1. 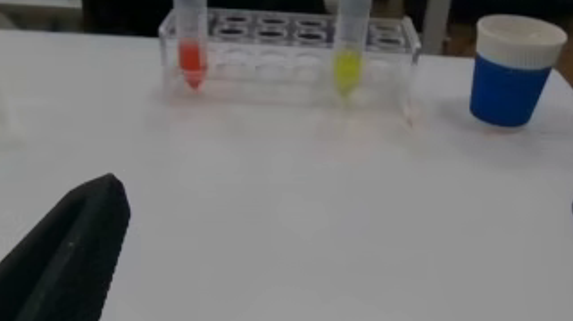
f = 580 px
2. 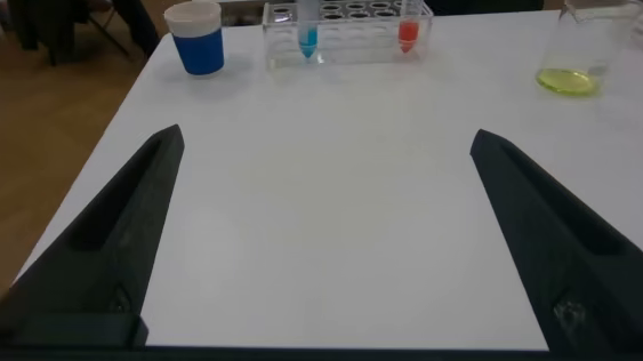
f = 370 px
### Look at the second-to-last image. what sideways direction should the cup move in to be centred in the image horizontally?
left

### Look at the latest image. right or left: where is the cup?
left

